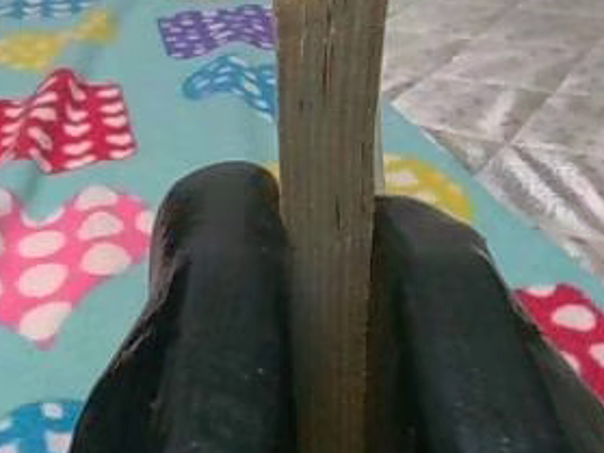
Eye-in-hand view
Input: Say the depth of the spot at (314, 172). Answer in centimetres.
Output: 8.7cm.
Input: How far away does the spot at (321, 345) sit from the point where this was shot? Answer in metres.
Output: 0.088m.
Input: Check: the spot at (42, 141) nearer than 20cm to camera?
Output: No.
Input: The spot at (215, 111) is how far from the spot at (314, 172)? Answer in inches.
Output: 20.6in.
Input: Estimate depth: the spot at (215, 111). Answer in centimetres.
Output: 60.0cm.
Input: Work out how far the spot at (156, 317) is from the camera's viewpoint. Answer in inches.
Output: 3.1in.
